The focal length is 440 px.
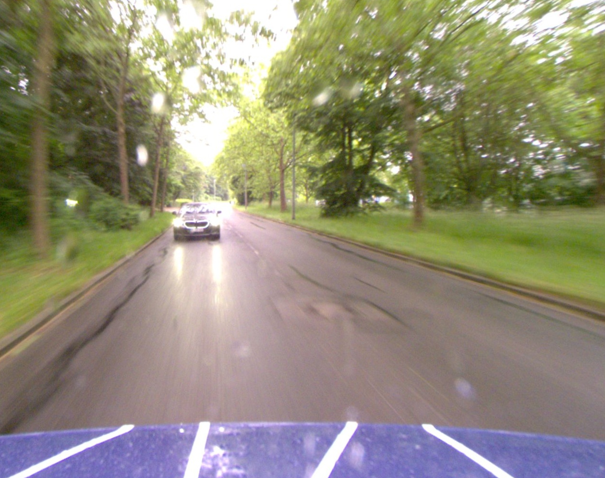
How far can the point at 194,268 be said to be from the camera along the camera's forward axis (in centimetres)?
1037

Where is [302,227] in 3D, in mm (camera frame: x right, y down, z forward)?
(-239, -604, 23420)

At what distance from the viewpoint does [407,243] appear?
13.9m

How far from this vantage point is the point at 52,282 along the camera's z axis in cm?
722

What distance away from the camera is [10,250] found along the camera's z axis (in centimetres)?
934

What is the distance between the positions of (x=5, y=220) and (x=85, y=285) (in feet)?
21.1

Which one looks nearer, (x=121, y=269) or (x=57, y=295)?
(x=57, y=295)

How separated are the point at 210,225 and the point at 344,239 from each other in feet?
17.8

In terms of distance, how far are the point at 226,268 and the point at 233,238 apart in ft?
23.3

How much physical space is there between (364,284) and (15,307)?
6122mm

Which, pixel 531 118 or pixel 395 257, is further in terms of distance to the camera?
pixel 531 118

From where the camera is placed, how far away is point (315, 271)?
10374mm

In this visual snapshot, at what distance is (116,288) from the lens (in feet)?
26.6

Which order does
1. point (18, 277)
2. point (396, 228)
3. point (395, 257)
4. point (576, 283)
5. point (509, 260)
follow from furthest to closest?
point (396, 228)
point (395, 257)
point (509, 260)
point (576, 283)
point (18, 277)

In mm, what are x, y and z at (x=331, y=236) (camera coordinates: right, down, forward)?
(956, -116, 18410)

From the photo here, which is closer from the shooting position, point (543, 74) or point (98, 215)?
point (98, 215)

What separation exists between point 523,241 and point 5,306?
41.0 ft

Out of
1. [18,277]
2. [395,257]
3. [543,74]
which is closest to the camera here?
[18,277]

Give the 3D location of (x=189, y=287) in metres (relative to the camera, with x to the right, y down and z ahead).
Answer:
(-2.20, 0.94, 8.19)

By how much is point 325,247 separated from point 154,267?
6307 mm

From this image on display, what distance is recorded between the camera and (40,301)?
240 inches

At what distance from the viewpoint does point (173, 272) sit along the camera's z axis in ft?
32.5

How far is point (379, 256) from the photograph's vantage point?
43.1 feet
